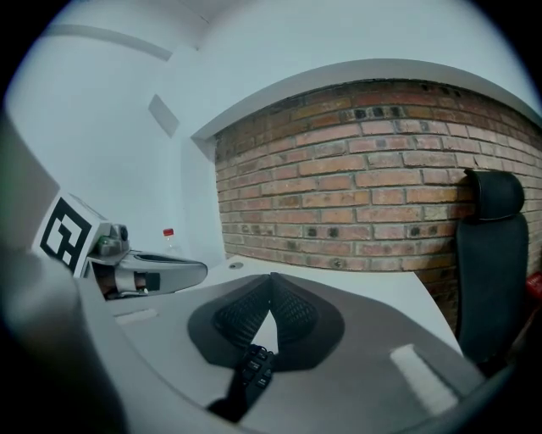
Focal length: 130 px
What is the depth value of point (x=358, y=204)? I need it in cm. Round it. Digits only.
38
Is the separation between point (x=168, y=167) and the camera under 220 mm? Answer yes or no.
No.
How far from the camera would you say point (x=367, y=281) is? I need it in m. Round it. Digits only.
0.33
